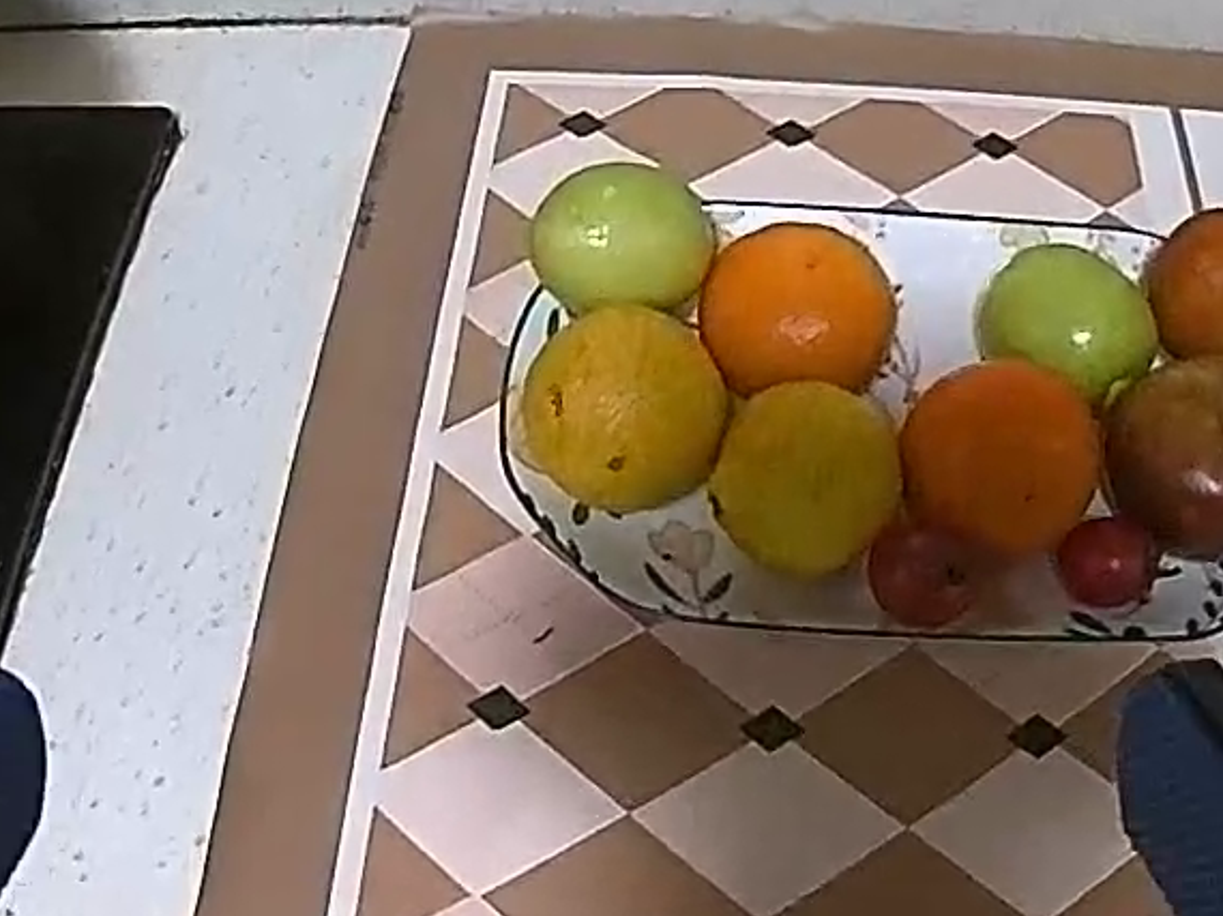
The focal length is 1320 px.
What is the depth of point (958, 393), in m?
0.37
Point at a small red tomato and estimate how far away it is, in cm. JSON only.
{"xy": [1106, 565], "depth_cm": 36.5}
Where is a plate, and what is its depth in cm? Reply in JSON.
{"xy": [666, 565], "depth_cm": 40.0}
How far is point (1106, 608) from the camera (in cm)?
36.8
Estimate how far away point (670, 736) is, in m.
0.38
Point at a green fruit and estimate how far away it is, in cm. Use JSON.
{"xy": [619, 234], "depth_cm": 40.4}
